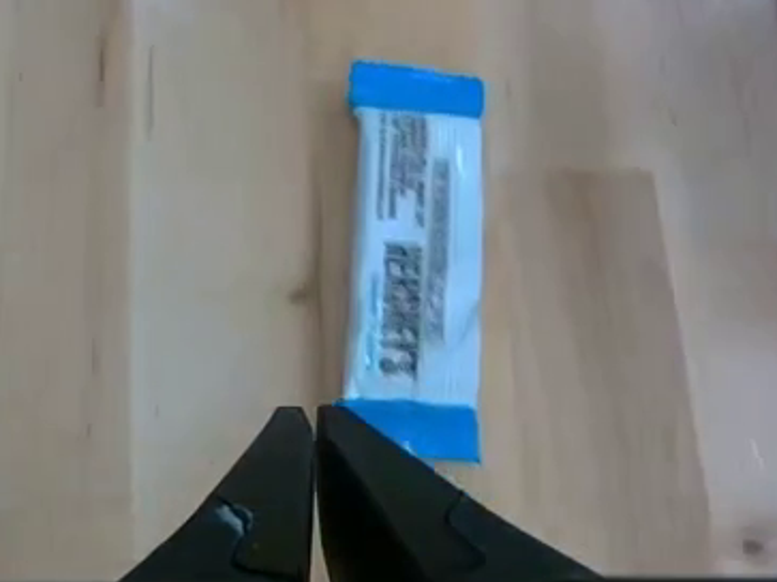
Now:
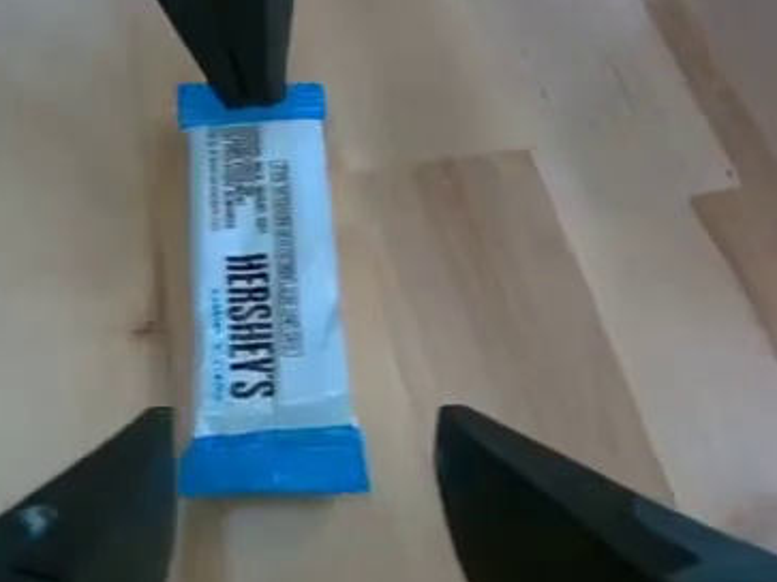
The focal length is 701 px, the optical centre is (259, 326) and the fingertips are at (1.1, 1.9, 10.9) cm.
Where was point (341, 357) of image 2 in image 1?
[475, 351]
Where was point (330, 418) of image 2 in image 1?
[456, 400]
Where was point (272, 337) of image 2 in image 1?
[420, 324]
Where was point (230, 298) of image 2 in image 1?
[386, 284]
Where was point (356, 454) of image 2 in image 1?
[472, 432]
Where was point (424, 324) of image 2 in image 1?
[539, 326]
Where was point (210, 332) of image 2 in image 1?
[367, 312]
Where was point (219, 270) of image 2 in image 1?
[379, 256]
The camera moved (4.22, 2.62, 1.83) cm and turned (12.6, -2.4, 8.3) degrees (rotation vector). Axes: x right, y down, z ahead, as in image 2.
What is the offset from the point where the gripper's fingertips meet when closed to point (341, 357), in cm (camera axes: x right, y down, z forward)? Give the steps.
In image 1: (475, 351)
Lens distortion: small
Without the rotation = (475, 351) rotated by (-12.6, 2.4, -8.3) degrees = (527, 474)
Shift in x = 527 - 341 = 186 px
Pixels from centre = 527 - 259 = 268 px
Depth = (focal length * move right - pixels from centre * move ahead) / shift = (701 * 4.22 - 268 * 1.83) / 186 = (2958.22 - 490.44) / 186 = 2467.78 / 186 = 13.3 cm
Right of the camera = (x - centre x) * depth / focal length = (341 - 259) * 13.3 / 701 = 1.6 cm
Down from the camera = (y - centre y) * depth / focal length = (357 - 326) * 13.3 / 701 = 0.6 cm
From the fingertips = (right, down, depth) - fingertips = (1.6, 0.6, 13.3) - (1.1, 1.9, 10.9) = (0.5, -1.3, 2.4) cm
Between the fingers? no
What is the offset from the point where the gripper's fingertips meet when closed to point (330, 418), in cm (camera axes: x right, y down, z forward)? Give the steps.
In image 1: (456, 400)
Lens distortion: small
Without the rotation = (456, 400) rotated by (-12.6, 2.4, -8.3) degrees = (519, 530)
Shift in x = 519 - 330 = 189 px
Pixels from centre = 519 - 259 = 260 px
Depth = (focal length * move right - pixels from centre * move ahead) / shift = (701 * 4.22 - 260 * 1.83) / 189 = (2958.22 - 475.8) / 189 = 2482.42 / 189 = 13.1 cm
Right of the camera = (x - centre x) * depth / focal length = (330 - 259) * 13.1 / 701 = 1.3 cm
Down from the camera = (y - centre y) * depth / focal length = (418 - 326) * 13.1 / 701 = 1.7 cm
From the fingertips = (right, down, depth) - fingertips = (1.3, 1.7, 13.1) - (1.1, 1.9, 10.9) = (0.2, -0.2, 2.2) cm
Between the fingers? no
